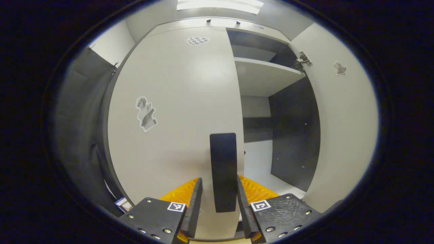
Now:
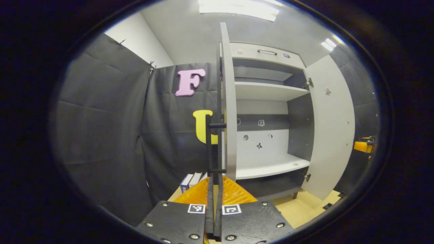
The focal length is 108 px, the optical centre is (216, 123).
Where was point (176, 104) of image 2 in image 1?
hidden
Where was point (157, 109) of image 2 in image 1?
hidden
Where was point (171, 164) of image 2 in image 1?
hidden
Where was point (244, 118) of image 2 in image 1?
hidden
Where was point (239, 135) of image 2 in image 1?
hidden
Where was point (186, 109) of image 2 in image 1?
hidden
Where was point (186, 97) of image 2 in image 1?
hidden
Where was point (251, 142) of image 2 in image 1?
hidden
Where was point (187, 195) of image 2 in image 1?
on the gripper
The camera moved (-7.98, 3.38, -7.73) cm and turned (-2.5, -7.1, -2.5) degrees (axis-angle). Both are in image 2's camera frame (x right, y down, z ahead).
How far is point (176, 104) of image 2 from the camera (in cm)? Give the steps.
Same point in image 1: hidden, so can't triangulate
Depth: about 85.6 cm
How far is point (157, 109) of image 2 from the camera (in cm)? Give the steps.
Same point in image 1: hidden, so can't triangulate
Depth: about 82.3 cm
